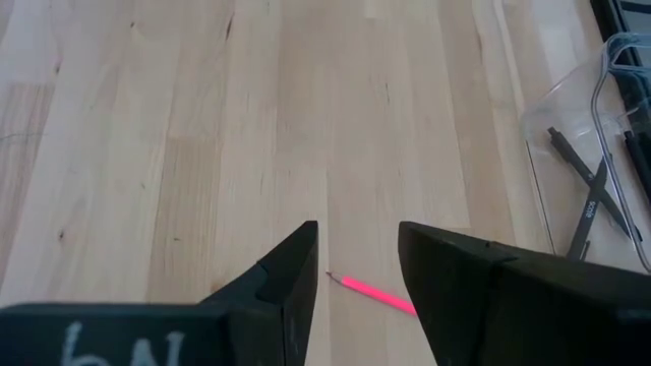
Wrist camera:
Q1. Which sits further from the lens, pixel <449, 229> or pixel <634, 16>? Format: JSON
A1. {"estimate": "pixel <634, 16>"}

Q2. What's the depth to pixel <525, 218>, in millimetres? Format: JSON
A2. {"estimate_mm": 340}

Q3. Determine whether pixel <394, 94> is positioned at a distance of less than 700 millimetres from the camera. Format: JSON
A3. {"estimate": true}

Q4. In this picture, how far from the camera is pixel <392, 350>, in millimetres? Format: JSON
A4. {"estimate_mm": 274}

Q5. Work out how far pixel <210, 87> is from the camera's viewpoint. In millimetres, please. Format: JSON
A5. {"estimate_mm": 310}

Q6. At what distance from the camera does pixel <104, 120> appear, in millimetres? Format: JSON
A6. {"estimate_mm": 281}

